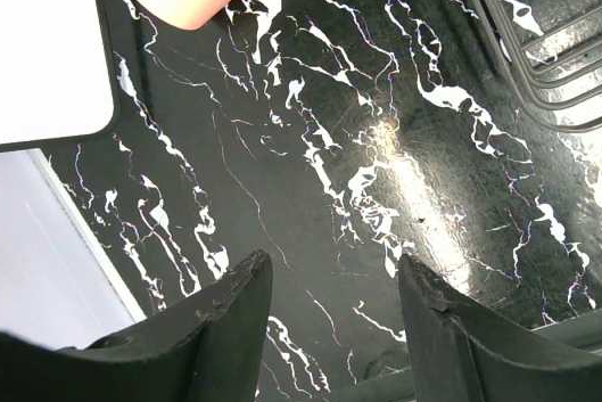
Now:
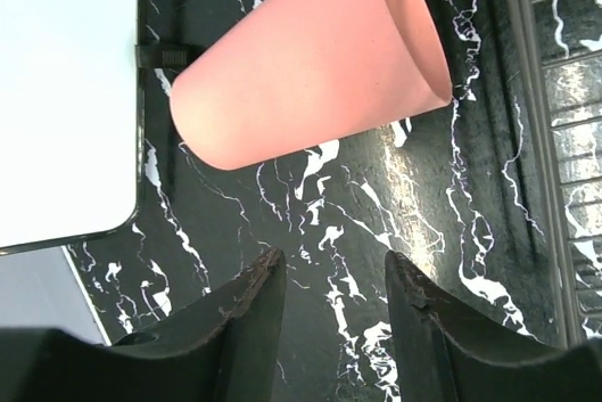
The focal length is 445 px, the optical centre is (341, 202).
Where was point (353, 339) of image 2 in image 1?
[340, 196]
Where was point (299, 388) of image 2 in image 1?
[303, 269]
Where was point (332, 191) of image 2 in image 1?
[286, 45]
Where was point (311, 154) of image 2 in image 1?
[258, 14]
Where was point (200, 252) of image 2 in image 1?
[183, 150]
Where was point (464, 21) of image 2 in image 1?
out of view
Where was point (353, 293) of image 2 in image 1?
[328, 144]
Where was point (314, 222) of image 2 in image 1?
[277, 82]
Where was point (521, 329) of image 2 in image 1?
[492, 130]
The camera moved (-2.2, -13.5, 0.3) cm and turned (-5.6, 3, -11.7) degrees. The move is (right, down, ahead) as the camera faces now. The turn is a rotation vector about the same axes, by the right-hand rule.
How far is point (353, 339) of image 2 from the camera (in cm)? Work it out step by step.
In image 1: (340, 196)
Lens distortion: small
With the camera's turn undone = (340, 196) rotated by (5.6, -3, 11.7) degrees = (322, 150)
Shift in y = 150 - 339 = -189 px
Pixels from centre = 150 - 202 = -52 px
Depth = (focal length * move down - pixels from centre * move ahead) / shift = (445 * (-13.5) - (-52) * 0.3) / (-189) = (-6007.5 - (-15.6)) / (-189) = -5991.9 / (-189) = 31.7 cm
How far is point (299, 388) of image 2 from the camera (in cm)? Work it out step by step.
In image 1: (303, 269)
Lens distortion: small
With the camera's turn undone = (303, 269) rotated by (5.6, -3, 11.7) degrees = (272, 214)
Shift in y = 214 - 388 = -174 px
Pixels from centre = 214 - 202 = 12 px
Depth = (focal length * move down - pixels from centre * move ahead) / shift = (445 * (-13.5) - 12 * 0.3) / (-174) = (-6007.5 - 3.6) / (-174) = -6011.1 / (-174) = 34.5 cm
